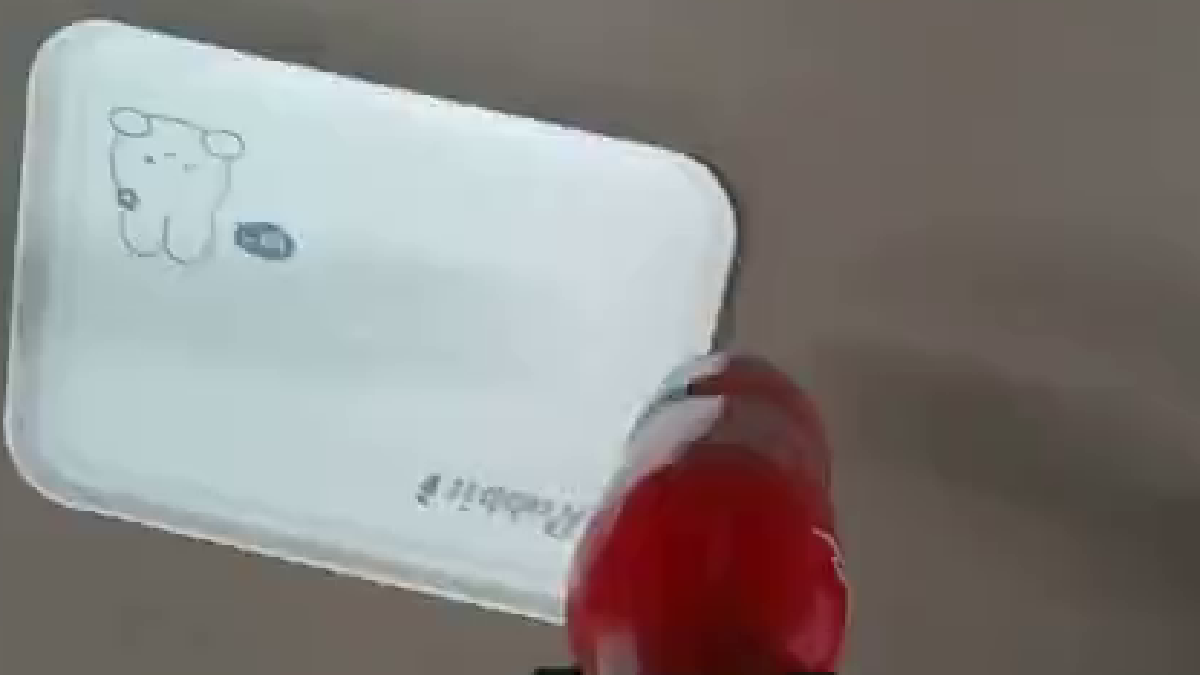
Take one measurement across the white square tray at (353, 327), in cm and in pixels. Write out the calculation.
True span ~ 22.3 cm
Edges: (291, 557), (399, 90)
Span in pixels = sqrt((399 - 291)**2 + (557 - 90)**2) = 479 px
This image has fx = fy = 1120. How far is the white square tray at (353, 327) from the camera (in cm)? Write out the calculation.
Depth = focal length * true span / span in pixels = 1120 * 22.3 / 479 = 52.1 cm
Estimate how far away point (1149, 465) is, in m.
0.497
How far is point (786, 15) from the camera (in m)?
0.462
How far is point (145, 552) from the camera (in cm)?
53.0
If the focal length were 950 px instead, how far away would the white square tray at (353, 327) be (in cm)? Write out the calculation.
Depth = focal length * true span / span in pixels = 950 * 22.3 / 479 = 44.2 cm
